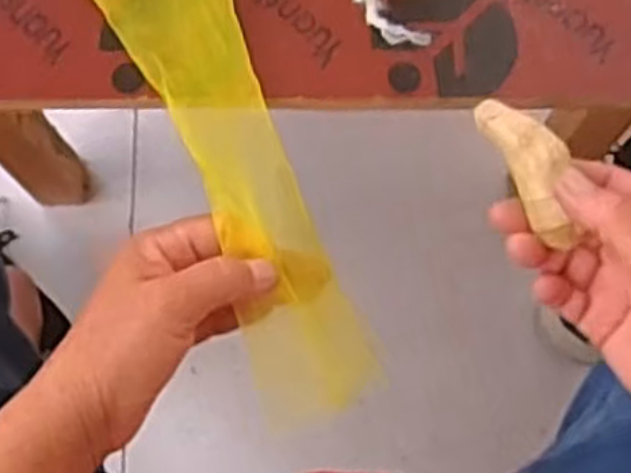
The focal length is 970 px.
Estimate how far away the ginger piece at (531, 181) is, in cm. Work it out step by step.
Edges: (490, 99), (569, 248)
Real size ≈ 7.3 cm
Apparent size = √((569 − 490)² + (248 − 99)²) = 169 px
Distance from the camera = focal length × real size / apparent size = 970 × 7.3 / 169 = 41.9 cm
